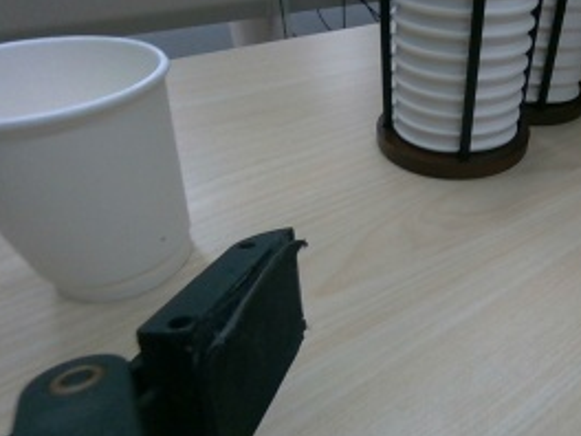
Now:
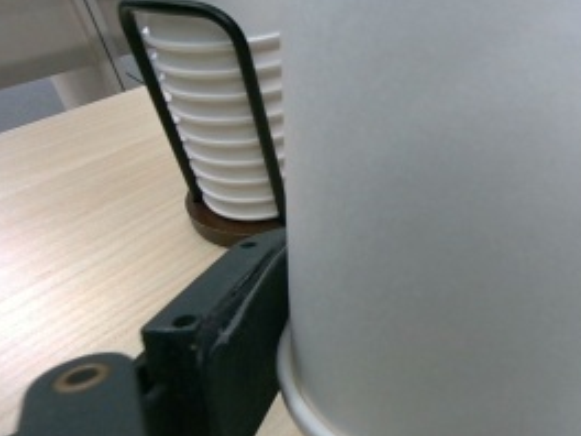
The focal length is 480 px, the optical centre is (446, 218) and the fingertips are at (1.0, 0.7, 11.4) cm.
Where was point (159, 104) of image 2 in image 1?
[384, 35]
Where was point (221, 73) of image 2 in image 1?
[452, 12]
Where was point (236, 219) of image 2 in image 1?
[420, 147]
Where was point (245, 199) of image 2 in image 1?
[435, 130]
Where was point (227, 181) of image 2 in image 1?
[424, 111]
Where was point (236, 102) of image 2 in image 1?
[457, 40]
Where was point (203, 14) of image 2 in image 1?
out of view
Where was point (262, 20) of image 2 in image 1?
out of view
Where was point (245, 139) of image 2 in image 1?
[453, 75]
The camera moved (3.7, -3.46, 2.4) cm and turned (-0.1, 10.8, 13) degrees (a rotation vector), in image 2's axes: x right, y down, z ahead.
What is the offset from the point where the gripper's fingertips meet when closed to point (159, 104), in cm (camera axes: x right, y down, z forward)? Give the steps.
Match in image 1: (384, 35)
Lens distortion: small
Without the rotation = (384, 35) rotated by (0.1, -10.8, -13) degrees = (246, 55)
Parallax in x = 246 - 159 = 87 px
Pixels from centre = 246 - 446 = -200 px
Depth = (focal length · move right - pixels from centre · move ahead) / parallax = (480 · 3.7 - (-200) · 2.4) / 87 = (1776 - (-480)) / 87 = 2256 / 87 = 25.9 cm
Right of the camera ≈ -15.6 cm
Down from the camera ≈ -6.3 cm
From the fingertips = (right, down, depth) - fingertips = (-15.6, -6.3, 25.9) - (1.0, 0.7, 11.4) = (-16.6, -7.0, 14.5) cm
Is that point where the fingertips would close? no
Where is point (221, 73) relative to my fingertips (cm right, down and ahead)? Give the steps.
Match in image 1: (452, 12)
Lens distortion: small
Without the rotation = (452, 12) rotated by (0.1, -10.8, -13) degrees = (313, 20)
Parallax in x = 313 - 221 = 92 px
Pixels from centre = 313 - 446 = -133 px
Depth = (focal length · move right - pixels from centre · move ahead) / parallax = (480 · 3.7 - (-133) · 2.4) / 92 = (1776 - (-319.2)) / 92 = 2095.2 / 92 = 22.8 cm
Right of the camera ≈ -10.8 cm
Down from the camera ≈ -7.0 cm
From the fingertips = (right, down, depth) - fingertips = (-10.8, -7.0, 22.8) - (1.0, 0.7, 11.4) = (-11.8, -7.7, 11.4) cm
Is that point where the fingertips would close? no
